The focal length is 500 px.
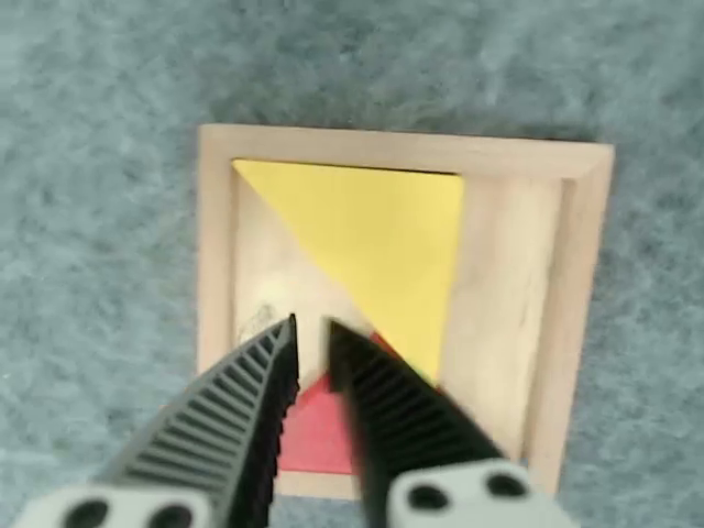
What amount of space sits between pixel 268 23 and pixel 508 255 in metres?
0.096

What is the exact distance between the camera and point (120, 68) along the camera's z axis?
147 millimetres

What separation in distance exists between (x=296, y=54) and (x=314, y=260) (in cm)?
5.9

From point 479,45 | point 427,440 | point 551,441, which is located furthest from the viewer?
point 551,441

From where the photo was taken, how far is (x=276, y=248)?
15.3cm

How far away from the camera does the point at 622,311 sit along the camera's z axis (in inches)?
5.91

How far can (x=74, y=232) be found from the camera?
0.158 meters

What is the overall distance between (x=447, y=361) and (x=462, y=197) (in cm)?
5.3

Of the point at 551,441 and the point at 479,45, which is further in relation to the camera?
the point at 551,441

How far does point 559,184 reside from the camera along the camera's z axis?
142 millimetres

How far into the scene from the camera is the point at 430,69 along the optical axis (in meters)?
0.139

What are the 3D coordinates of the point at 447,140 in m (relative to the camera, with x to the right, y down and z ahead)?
(0.027, -0.035, 0.138)

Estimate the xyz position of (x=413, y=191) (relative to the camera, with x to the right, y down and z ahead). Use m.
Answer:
(0.018, -0.021, 0.140)

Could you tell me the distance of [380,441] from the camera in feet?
0.286

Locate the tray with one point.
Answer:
[551, 308]

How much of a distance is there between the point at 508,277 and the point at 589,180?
0.035 metres

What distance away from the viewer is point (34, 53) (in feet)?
0.484

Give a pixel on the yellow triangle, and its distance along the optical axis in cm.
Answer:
(374, 226), 14.3 cm

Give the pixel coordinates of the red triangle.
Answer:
[319,424]

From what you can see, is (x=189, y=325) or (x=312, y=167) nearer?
(x=312, y=167)
